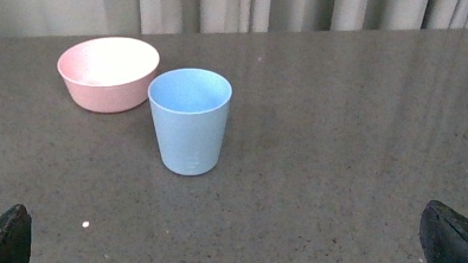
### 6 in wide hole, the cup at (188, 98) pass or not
yes

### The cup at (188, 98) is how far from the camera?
It's 0.474 m away.

